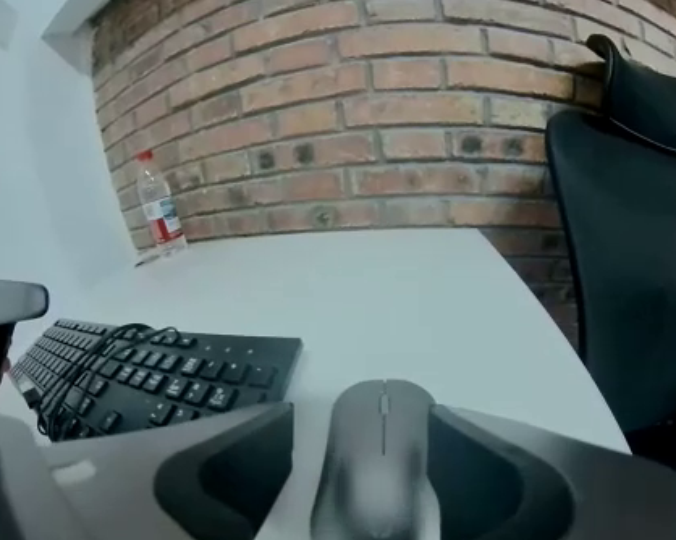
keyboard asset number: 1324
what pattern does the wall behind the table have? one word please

brick

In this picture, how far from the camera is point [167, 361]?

157 millimeters.

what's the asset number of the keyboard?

the keyboard's asset number is 1324.

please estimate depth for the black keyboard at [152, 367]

155 millimeters.

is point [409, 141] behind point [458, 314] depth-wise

Yes.

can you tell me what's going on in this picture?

a gripper is around a grey computer mouse on a white table, with a black keyboard, a plastic bottle and a dark chair nearby.

